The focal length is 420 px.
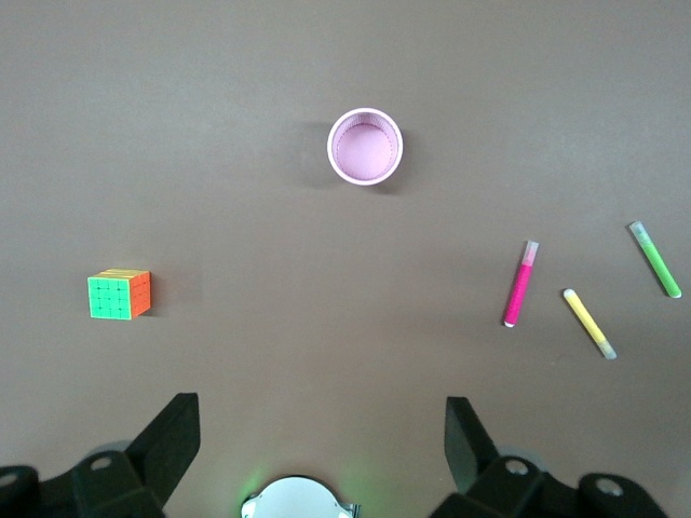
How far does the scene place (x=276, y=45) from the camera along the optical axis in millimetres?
568

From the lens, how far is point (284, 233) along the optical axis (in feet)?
2.030

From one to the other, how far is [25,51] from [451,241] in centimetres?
65.6

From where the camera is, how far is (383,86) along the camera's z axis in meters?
0.574

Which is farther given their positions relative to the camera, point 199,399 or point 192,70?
point 199,399

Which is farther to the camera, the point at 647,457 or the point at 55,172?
the point at 647,457

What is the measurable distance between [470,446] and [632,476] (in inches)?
30.18

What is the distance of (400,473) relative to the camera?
69.1cm

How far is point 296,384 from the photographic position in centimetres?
66.6

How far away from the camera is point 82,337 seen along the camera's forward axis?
0.661 m

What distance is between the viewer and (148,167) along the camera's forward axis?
60.5cm

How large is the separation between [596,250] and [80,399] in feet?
2.772

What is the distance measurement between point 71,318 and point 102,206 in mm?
189

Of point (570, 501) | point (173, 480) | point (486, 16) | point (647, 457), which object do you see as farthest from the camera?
point (647, 457)

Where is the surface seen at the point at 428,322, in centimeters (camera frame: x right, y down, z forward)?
(12.1, 8.9, 63.9)

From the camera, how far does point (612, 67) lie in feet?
1.837

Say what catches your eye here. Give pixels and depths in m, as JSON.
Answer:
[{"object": "pink cup", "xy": [332, 148], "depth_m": 0.504}]

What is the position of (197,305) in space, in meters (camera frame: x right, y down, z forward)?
(-0.234, 0.065, 0.644)
